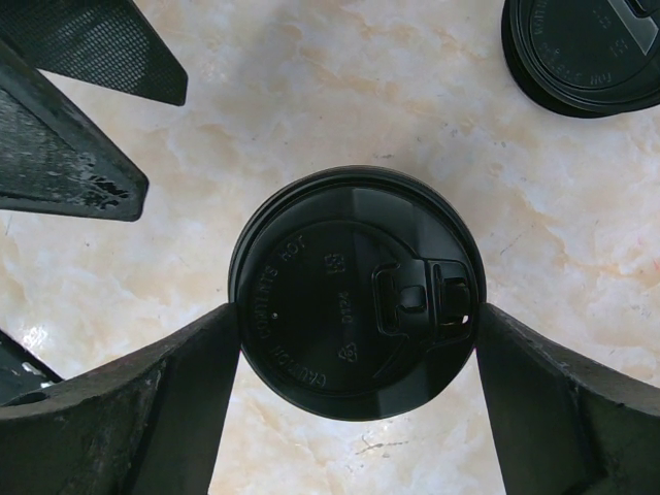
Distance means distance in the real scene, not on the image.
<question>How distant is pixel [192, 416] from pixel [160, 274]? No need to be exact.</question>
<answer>About 7 inches</answer>
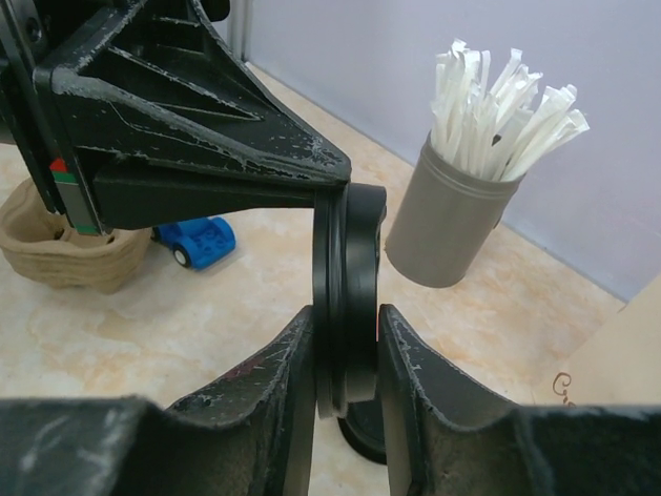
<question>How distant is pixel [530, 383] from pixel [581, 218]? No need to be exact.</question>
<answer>About 10 inches</answer>
